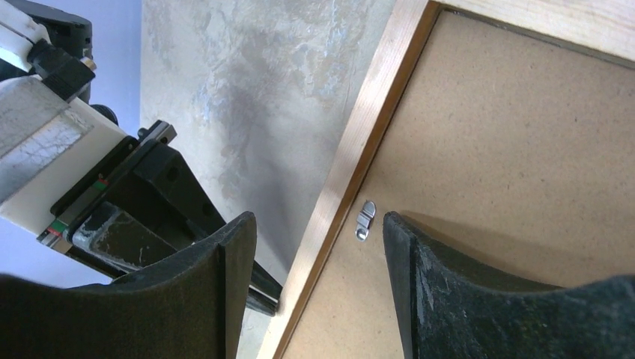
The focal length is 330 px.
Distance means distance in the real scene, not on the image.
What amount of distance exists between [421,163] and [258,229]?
16.0cm

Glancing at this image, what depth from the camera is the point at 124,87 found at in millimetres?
479

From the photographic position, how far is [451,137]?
127 mm

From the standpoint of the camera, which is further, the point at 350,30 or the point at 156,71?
the point at 156,71

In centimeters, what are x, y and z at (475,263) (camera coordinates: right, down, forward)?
(4.1, 2.1, 8.7)

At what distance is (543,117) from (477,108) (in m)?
0.021

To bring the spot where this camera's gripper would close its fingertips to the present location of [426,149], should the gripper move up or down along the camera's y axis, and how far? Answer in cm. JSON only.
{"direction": "up", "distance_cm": 3.0}

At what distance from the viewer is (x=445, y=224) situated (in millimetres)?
134

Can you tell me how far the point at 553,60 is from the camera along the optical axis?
0.331 ft

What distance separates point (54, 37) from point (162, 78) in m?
0.234

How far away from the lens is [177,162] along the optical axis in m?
0.163

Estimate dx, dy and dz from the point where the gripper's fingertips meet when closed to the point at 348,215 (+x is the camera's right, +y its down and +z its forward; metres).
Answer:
(0.015, 0.001, 0.023)

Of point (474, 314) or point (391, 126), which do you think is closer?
point (474, 314)

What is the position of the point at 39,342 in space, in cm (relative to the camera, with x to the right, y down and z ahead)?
(-3.5, 1.9, 4.0)

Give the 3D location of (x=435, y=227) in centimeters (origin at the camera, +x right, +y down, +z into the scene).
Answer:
(4.7, 1.8, 13.7)

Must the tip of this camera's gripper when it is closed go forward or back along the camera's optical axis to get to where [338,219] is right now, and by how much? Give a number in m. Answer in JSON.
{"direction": "forward", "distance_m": 0.023}

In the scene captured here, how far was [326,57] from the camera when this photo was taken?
0.184 meters

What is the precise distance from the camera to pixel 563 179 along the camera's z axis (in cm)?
10.5

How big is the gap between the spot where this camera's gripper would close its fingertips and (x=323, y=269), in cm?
5.7

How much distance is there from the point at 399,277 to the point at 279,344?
0.480 ft

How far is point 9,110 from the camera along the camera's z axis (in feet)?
0.318

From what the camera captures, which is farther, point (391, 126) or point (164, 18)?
point (164, 18)

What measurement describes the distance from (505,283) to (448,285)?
0.038 feet

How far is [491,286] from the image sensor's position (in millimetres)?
65

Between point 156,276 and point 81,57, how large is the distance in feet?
0.560

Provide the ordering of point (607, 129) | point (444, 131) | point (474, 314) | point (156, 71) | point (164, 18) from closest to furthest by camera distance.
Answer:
1. point (474, 314)
2. point (607, 129)
3. point (444, 131)
4. point (164, 18)
5. point (156, 71)

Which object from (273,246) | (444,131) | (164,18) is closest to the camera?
(444,131)
